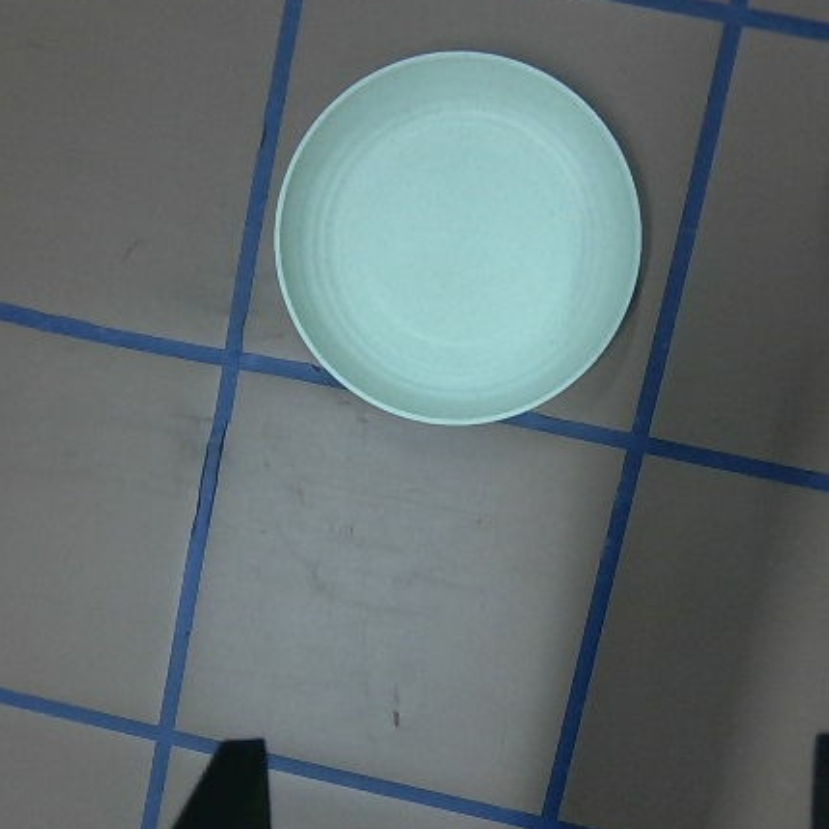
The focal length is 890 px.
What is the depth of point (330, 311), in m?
0.51
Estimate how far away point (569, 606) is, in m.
0.53
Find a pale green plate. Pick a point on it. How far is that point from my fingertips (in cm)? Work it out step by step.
Where the fingertips would meet: at (535, 759), depth ≈ 16.0 cm
Pale green plate: at (457, 214), depth ≈ 50.3 cm
Forward = object depth - fingertip depth = 50.3 - 16.0 = 34.3 cm
Right of the fingertips ≈ -1.7 cm
Down from the fingertips ≈ -18.4 cm
Total distance = √(forward² + right² + down²) = √(34.3² + (-1.7)² + (-18.4)²) = 39.0 cm
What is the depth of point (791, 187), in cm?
49.2
